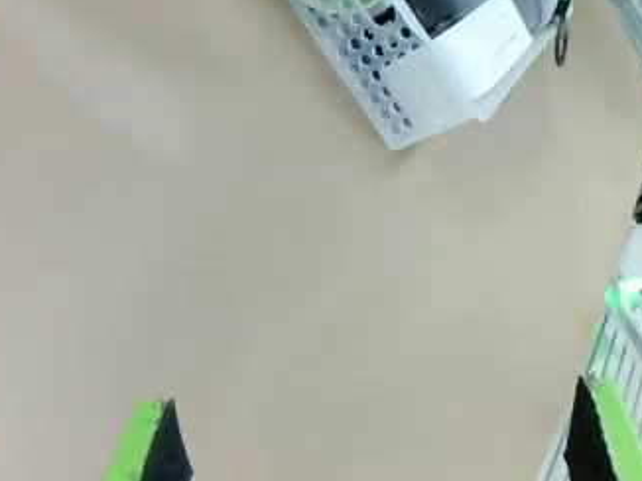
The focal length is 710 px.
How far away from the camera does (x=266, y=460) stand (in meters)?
0.322

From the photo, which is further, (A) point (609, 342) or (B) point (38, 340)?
(A) point (609, 342)

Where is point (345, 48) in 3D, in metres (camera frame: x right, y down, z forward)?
(0.016, -0.123, 0.445)

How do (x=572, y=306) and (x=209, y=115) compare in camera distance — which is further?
(x=572, y=306)

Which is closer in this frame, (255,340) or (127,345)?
(127,345)

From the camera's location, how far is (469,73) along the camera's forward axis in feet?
1.343

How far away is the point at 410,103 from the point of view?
17.33 inches

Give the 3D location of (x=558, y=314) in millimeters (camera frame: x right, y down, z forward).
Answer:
(191, 60, 549)

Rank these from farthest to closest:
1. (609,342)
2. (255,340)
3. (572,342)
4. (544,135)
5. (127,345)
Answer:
1. (609,342)
2. (544,135)
3. (572,342)
4. (255,340)
5. (127,345)

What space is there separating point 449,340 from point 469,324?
28mm

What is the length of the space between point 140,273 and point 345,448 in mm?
139

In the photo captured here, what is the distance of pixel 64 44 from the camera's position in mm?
321

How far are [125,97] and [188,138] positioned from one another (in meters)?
0.039

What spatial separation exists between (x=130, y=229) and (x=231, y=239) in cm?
5.6

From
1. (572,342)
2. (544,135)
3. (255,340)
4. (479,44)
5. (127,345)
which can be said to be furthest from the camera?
(544,135)

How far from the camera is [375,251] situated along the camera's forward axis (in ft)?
1.391

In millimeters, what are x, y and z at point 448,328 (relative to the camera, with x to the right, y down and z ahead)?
(81, 56, 446)

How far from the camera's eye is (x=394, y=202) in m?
0.453

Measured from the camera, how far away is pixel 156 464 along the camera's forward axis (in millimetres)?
115

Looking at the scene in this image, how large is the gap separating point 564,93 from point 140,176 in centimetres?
54.2

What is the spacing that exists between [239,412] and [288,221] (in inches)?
4.38

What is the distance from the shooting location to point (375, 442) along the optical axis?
1.218 feet

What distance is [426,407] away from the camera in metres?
0.409
